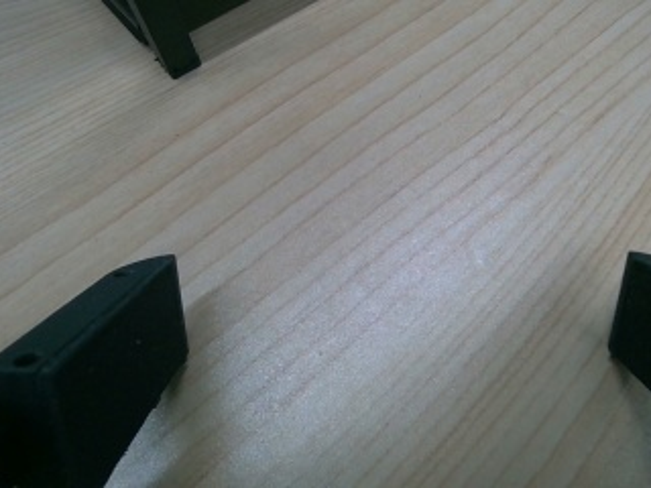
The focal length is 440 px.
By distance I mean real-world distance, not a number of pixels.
distance from the spot at (82, 175) to the spot at (562, 360) is roughly 3.8 inches
Going straight from the spot at (300, 360) to the spot at (491, 51) covers 3.3 inches.
In camera coordinates, the spot at (78, 456) has a depth of 1.9 inches.
Seen from the camera, of the spot at (1, 49) and the spot at (562, 360) the further one is the spot at (1, 49).
The spot at (82, 175) lies at roughly 3.6 inches from the camera.
The spot at (78, 456) and the spot at (1, 49) sit about 4.3 inches from each other.
